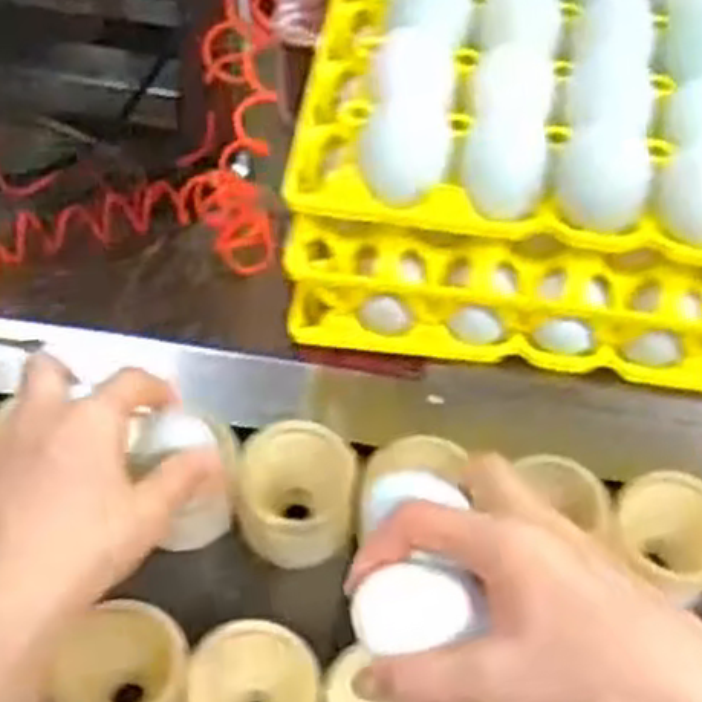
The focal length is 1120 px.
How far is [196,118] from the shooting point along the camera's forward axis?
6.179 ft

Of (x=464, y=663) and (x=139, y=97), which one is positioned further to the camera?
(x=139, y=97)

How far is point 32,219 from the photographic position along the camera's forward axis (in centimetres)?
194.7

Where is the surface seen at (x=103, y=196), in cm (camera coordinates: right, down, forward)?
(-42.1, -26.0, 195.6)

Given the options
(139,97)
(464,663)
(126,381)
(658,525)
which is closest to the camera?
(464,663)

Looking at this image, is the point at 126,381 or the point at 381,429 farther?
the point at 381,429

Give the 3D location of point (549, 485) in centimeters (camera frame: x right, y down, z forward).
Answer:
(10.0, 6.8, 55.5)

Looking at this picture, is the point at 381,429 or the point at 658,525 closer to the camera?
the point at 658,525

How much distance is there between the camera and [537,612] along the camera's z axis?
39.0 centimetres

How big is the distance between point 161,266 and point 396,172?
1503mm

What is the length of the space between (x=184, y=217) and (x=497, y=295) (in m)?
1.446

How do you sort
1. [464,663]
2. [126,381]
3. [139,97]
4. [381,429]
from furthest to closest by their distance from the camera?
[139,97] → [381,429] → [126,381] → [464,663]

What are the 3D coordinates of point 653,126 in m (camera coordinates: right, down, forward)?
(0.148, -0.109, 0.553)

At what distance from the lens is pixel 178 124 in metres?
1.898

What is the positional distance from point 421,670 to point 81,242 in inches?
65.71

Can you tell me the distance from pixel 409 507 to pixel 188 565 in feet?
0.603

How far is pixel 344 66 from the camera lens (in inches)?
23.97

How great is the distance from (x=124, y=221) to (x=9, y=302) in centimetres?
23.8

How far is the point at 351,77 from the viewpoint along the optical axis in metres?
0.599

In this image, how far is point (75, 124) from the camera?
6.294ft

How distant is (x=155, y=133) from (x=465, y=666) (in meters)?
1.635

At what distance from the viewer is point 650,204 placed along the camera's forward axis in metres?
0.531

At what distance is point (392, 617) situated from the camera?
427 mm
